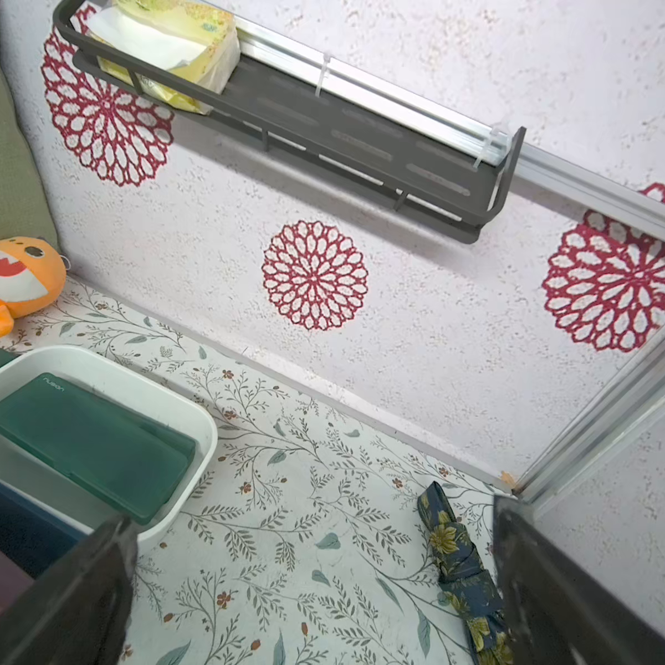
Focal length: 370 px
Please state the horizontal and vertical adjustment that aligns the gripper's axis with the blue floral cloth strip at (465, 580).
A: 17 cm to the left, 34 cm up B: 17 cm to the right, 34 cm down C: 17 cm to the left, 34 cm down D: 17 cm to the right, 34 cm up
B
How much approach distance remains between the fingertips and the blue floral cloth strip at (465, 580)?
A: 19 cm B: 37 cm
A
